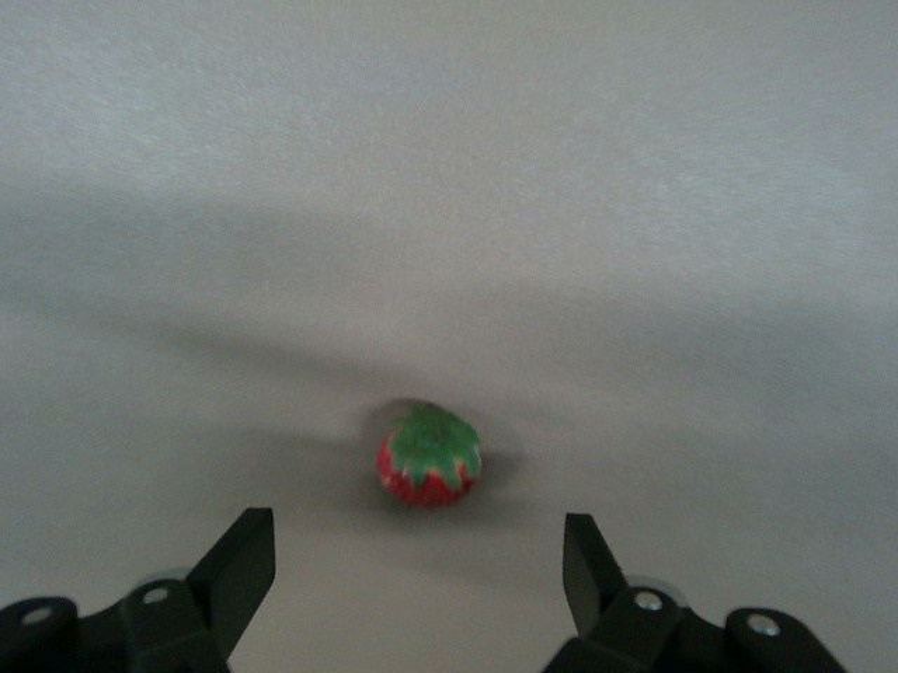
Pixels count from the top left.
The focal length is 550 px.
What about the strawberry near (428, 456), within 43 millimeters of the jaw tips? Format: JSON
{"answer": true}

